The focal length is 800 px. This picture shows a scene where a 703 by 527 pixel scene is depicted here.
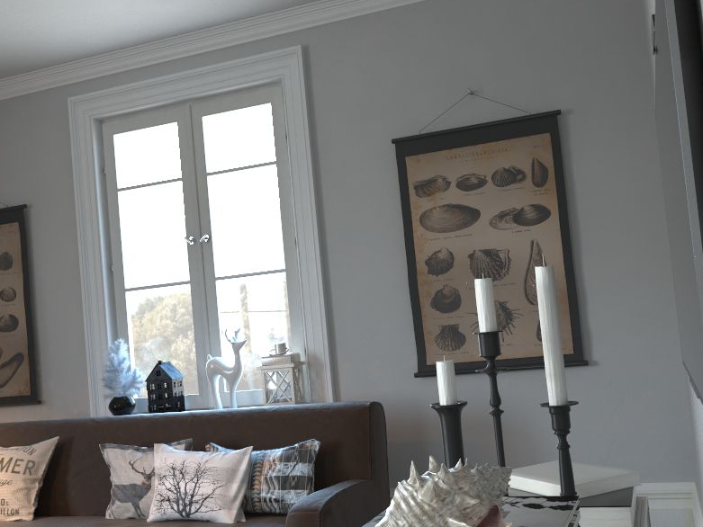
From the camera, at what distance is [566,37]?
3.58 metres

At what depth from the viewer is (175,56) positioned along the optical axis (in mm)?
4301

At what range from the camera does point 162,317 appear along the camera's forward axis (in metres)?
4.32

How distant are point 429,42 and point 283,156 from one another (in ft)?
3.02

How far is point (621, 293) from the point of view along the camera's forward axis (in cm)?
344

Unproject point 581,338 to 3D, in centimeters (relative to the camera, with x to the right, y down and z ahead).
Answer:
(102, 33, 349)

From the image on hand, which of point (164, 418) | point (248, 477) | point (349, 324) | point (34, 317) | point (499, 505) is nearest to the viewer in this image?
point (499, 505)

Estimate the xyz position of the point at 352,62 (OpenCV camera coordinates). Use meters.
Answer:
(0.01, -0.99, 3.95)

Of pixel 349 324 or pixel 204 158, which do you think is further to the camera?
pixel 204 158

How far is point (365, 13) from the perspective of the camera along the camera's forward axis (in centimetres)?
392

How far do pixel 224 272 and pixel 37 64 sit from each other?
1580 mm

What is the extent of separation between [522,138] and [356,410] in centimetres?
142

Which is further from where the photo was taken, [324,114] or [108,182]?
[108,182]

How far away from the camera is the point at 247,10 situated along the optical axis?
398cm

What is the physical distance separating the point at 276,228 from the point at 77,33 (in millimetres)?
1399

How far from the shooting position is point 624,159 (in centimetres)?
347

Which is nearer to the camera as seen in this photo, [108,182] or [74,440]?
[74,440]

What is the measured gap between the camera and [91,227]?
4442 millimetres

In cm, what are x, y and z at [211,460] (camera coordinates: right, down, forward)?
(-55, 77, 312)

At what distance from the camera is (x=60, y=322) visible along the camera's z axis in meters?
4.51

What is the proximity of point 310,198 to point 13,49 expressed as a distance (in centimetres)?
177

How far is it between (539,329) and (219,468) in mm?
1508

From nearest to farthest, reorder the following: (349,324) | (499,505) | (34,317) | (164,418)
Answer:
(499,505) → (164,418) → (349,324) → (34,317)
